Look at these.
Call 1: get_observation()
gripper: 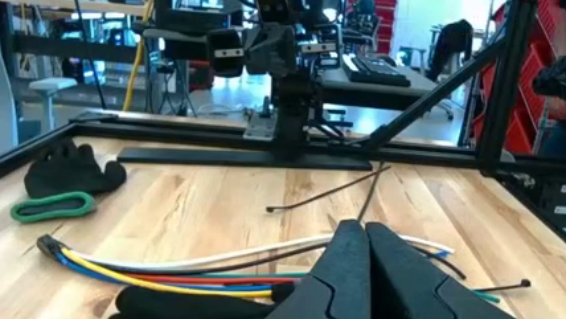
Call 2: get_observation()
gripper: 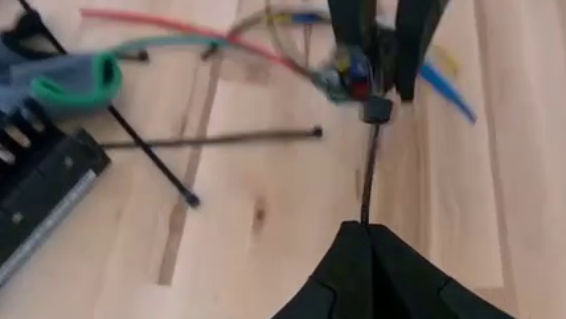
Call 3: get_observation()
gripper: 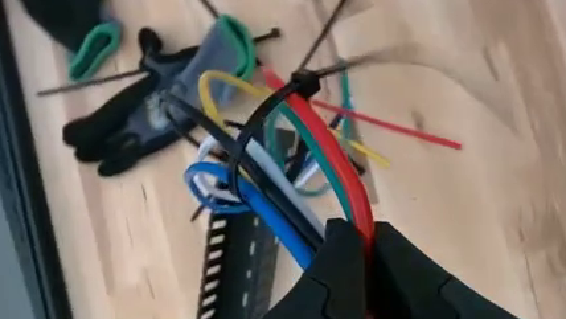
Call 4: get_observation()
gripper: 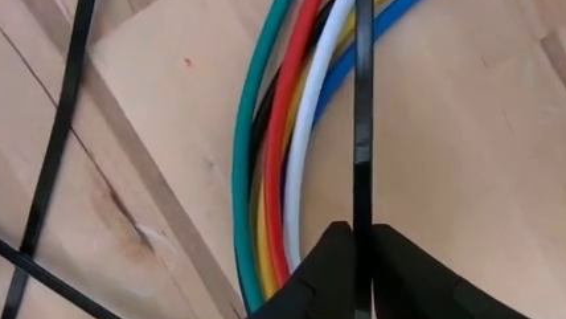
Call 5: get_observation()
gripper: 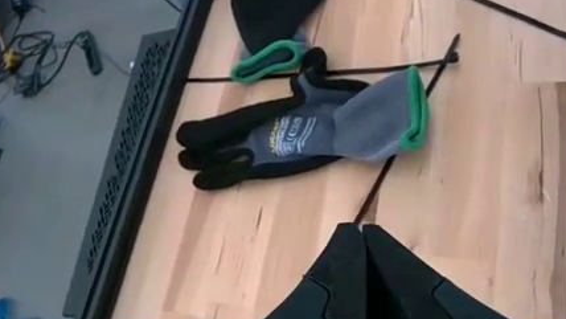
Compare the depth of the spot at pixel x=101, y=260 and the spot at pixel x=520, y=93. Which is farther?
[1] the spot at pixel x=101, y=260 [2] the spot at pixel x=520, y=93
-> [1]
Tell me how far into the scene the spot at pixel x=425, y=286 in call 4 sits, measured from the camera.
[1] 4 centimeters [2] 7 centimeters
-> [2]
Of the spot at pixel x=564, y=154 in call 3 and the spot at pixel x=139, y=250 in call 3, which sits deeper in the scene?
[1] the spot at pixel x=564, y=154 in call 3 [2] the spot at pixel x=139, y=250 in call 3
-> [2]
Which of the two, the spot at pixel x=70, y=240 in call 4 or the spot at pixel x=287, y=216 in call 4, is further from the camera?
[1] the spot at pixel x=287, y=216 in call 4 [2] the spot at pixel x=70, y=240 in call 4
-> [2]
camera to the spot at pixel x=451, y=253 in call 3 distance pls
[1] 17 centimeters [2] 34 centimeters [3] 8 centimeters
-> [2]
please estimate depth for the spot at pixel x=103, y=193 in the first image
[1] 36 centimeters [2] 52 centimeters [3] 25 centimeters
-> [2]
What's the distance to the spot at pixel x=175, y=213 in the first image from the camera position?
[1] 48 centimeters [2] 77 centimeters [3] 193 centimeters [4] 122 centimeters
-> [1]
